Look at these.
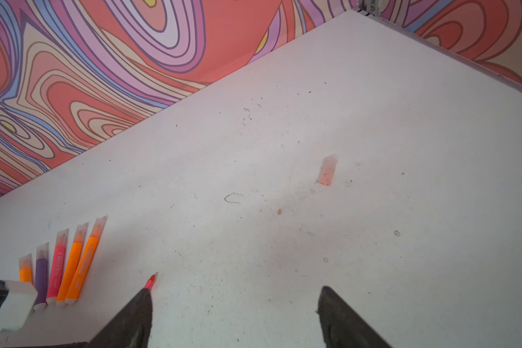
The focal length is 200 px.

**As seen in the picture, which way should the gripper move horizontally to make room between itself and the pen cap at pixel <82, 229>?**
right

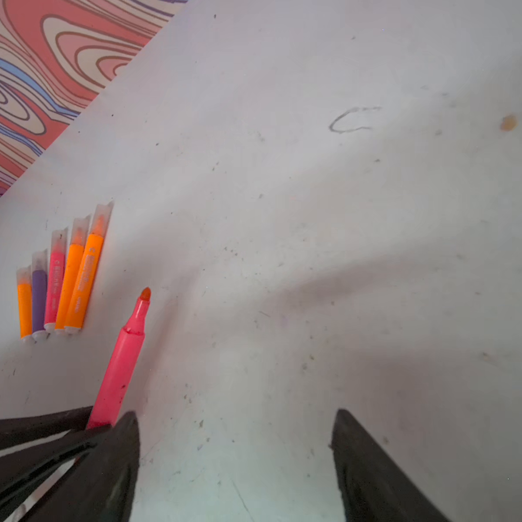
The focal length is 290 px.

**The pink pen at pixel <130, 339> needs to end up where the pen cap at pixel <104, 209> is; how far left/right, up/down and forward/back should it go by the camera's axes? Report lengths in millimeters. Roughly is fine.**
left: 85 millimetres, up: 99 millimetres, forward: 161 millimetres

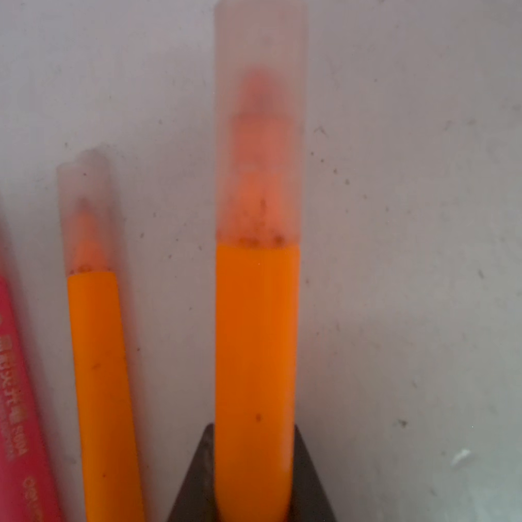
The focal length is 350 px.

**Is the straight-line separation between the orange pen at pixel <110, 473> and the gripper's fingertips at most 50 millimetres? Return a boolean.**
true

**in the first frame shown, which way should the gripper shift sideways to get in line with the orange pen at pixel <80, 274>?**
left

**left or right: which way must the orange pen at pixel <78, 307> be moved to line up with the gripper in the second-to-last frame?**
right

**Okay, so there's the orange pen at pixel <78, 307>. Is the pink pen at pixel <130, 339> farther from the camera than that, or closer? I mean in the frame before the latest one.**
closer

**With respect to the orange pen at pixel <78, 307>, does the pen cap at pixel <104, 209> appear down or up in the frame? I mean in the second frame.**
up

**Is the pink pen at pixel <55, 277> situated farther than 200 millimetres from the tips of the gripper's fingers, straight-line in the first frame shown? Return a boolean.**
true

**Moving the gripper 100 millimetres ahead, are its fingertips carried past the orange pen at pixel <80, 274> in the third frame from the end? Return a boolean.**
false

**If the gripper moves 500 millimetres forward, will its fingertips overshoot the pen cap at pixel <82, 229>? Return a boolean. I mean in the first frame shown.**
true

